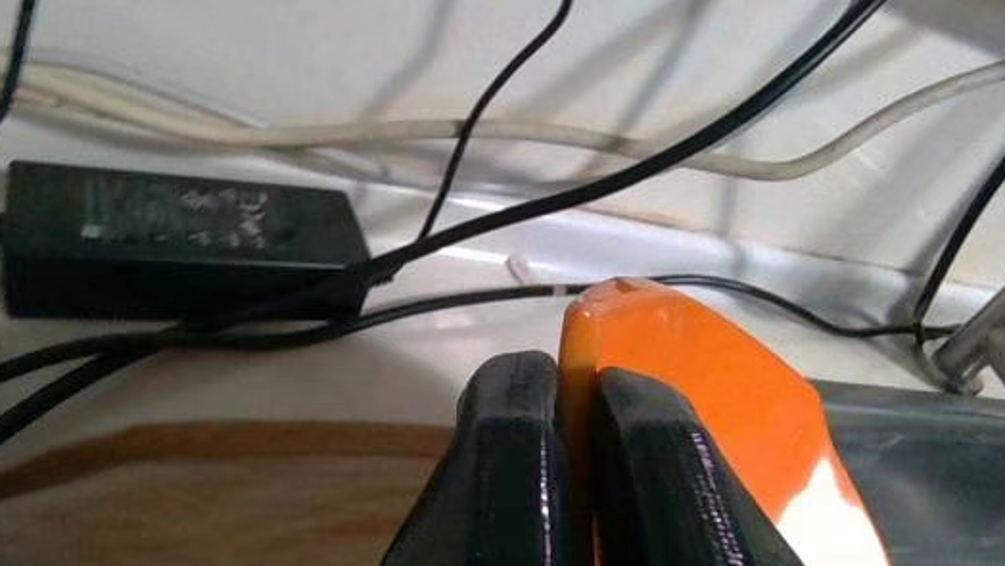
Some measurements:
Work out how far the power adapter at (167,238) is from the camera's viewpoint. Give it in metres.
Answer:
0.285 m
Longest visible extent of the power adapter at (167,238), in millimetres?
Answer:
129 mm
